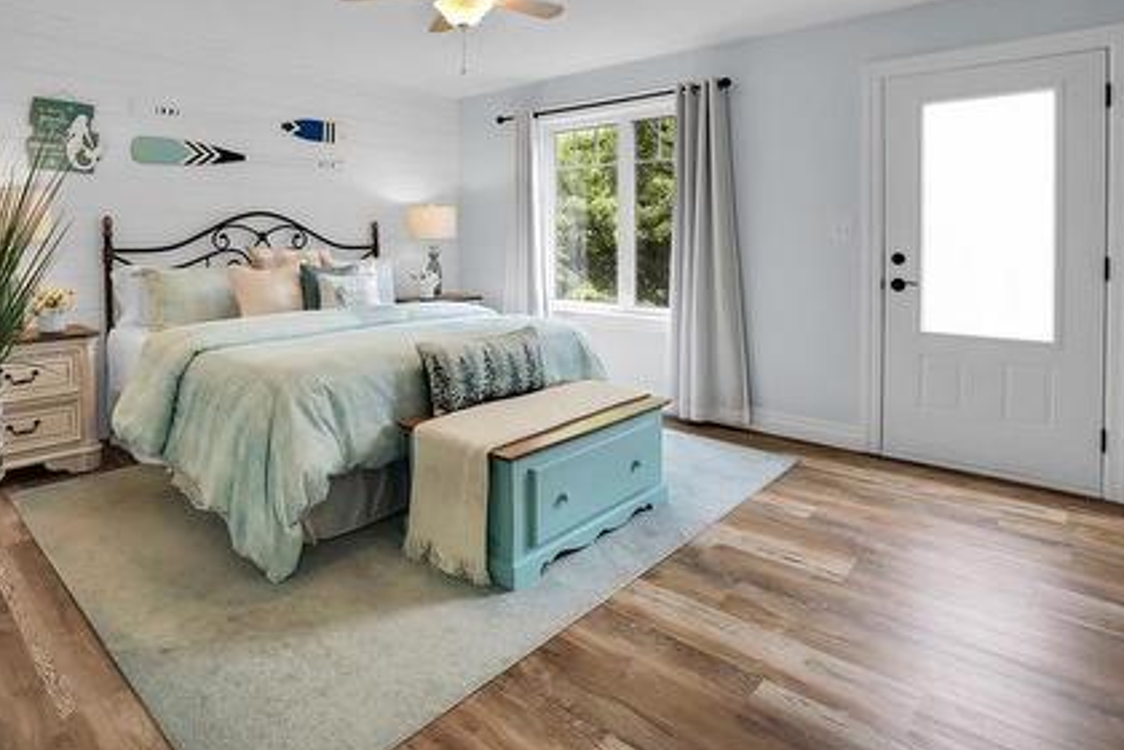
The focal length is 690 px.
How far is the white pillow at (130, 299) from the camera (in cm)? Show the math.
Edge pixels: (130, 265), (131, 324)
Real size ~ 33.5 cm
Apparent size = sqrt((131 - 130)**2 + (324 - 265)**2) = 59 px
Depth = focal length * real size / apparent size = 690 * 33.5 / 59 = 391.8 cm
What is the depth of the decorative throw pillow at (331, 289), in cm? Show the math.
Edge pixels: (299, 277), (355, 277)
Real size ~ 33.7 cm
Apparent size = 355 - 299 = 56 px
Depth = focal length * real size / apparent size = 690 * 33.7 / 56 = 415.2 cm
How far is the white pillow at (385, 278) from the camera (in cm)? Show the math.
Edge pixels: (382, 257), (387, 304)
Real size ~ 32.9 cm
Apparent size = sqrt((387 - 382)**2 + (304 - 257)**2) = 47 px
Depth = focal length * real size / apparent size = 690 * 32.9 / 47 = 483.0 cm
